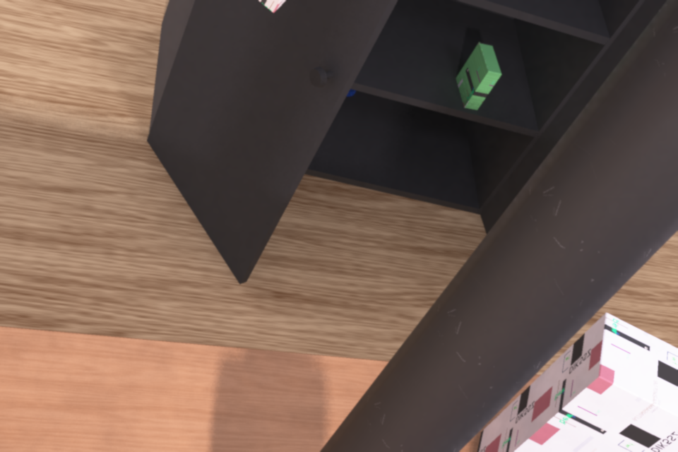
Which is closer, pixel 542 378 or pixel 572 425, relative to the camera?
pixel 572 425

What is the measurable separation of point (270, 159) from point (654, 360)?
853 mm

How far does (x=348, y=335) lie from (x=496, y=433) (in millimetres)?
832

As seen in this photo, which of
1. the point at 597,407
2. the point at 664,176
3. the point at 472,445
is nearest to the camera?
the point at 664,176

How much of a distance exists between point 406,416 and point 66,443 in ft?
1.245

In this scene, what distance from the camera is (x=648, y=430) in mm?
751

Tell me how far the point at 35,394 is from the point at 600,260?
0.536m

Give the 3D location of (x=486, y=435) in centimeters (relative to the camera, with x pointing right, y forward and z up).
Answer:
(13.3, 89.8, -18.8)

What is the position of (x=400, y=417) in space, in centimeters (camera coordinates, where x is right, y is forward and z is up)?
(3.0, 48.6, -9.3)

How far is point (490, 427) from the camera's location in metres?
0.899

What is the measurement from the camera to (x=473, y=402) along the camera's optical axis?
0.458m

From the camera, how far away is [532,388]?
84.3 centimetres

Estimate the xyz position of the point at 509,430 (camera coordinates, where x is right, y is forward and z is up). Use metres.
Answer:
(0.145, 0.848, -0.173)

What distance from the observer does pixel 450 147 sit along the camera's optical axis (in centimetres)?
207.5

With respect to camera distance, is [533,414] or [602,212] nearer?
[602,212]

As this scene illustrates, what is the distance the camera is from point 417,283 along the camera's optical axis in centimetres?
183.1

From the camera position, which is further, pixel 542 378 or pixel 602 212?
pixel 542 378

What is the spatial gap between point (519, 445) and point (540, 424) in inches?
1.31

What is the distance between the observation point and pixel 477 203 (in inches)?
78.78

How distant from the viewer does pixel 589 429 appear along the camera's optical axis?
769mm

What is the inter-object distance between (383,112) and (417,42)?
0.242 meters

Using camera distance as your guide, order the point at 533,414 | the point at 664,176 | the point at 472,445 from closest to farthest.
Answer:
the point at 664,176 → the point at 533,414 → the point at 472,445

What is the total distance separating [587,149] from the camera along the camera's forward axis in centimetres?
36.3
